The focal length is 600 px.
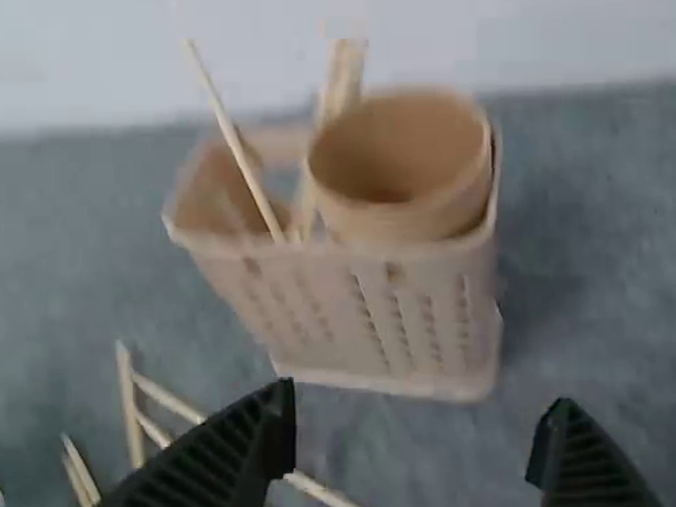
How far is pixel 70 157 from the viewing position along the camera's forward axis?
618 mm

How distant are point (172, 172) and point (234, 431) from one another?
19.27 inches

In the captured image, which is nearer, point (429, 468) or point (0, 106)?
point (429, 468)

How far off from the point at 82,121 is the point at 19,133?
9.2 centimetres

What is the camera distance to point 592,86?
1.542ft

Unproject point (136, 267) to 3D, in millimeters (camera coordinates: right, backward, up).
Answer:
(-167, -500, -12)

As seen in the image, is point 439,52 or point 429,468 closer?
point 429,468

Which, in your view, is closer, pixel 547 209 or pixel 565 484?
pixel 565 484

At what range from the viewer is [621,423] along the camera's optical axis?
0.33 meters

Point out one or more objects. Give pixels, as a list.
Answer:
- basket (353, 315)

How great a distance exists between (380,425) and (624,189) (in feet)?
0.74

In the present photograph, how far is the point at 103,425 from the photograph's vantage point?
41.6 cm

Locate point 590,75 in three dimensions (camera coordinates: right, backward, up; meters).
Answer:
(0.195, -0.474, 0.137)

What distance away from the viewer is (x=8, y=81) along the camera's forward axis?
59.1cm

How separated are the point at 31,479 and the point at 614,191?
0.44m

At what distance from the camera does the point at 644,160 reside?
416 mm

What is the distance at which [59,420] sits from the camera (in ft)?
1.41

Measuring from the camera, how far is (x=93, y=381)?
0.44 meters
